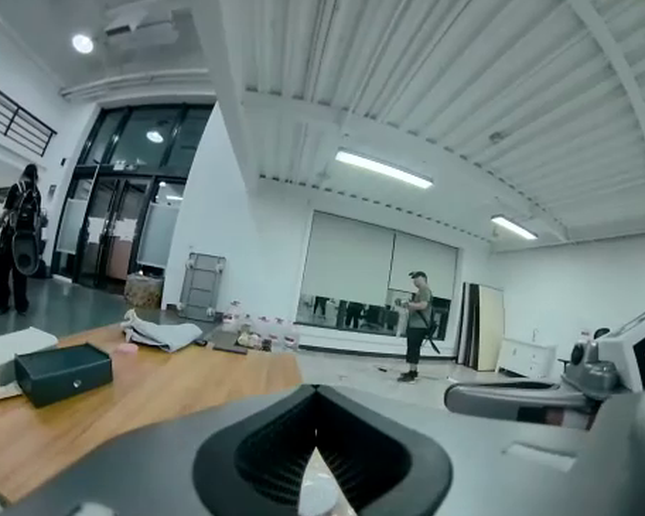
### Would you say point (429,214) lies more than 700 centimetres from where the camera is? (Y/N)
N

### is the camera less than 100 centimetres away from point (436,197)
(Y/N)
N

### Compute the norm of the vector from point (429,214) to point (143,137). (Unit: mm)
6280 millimetres

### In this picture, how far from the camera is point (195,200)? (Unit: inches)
131.4 inches

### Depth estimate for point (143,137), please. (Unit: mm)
3596 millimetres

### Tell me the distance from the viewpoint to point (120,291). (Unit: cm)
309.6 centimetres

